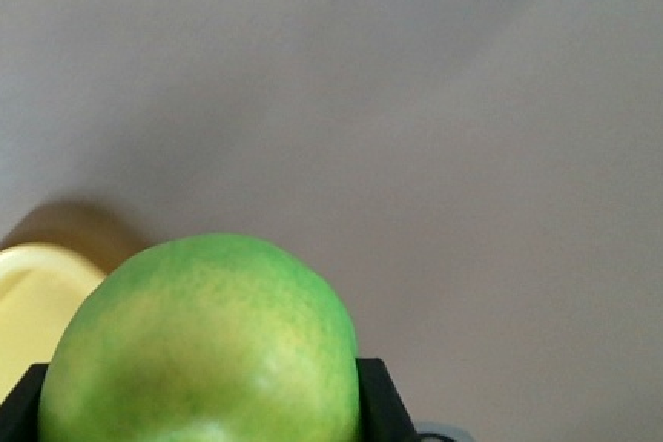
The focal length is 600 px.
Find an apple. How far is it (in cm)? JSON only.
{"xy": [200, 402], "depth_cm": 11.9}
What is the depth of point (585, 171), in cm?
32.6
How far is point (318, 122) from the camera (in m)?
0.311
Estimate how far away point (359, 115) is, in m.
0.310
